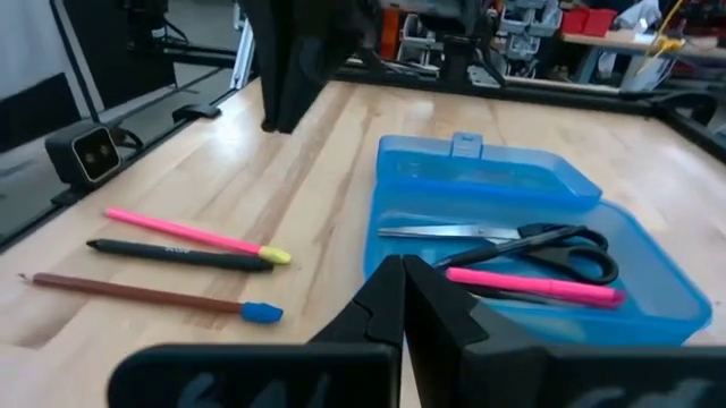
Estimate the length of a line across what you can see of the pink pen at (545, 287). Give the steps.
Actual size ≈ 12.4 cm
Endpoints: (446, 272), (623, 300)
Size in the image = sqrt((623 - 446)^2 + (300 - 272)^2) = 179 px
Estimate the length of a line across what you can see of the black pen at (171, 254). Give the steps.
Actual size ≈ 14.2 cm
Endpoints: (87, 245), (272, 265)
Size in the image = sqrt((272 - 87)^2 + (265 - 245)^2) = 186 px
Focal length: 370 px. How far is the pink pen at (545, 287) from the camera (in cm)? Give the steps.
Depth = focal length * actual size / size in the image = 370 * 12.4 / 179 = 25.6 cm
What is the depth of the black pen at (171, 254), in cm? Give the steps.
Depth = focal length * actual size / size in the image = 370 * 14.2 / 186 = 28.2 cm
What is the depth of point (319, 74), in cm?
20.8
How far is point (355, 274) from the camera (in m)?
0.278
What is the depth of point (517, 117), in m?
0.590
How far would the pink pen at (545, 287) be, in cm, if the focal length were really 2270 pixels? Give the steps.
Depth = focal length * actual size / size in the image = 2270 * 12.4 / 179 = 157.3 cm
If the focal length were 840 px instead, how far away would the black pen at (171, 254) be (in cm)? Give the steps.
Depth = focal length * actual size / size in the image = 840 * 14.2 / 186 = 64.1 cm
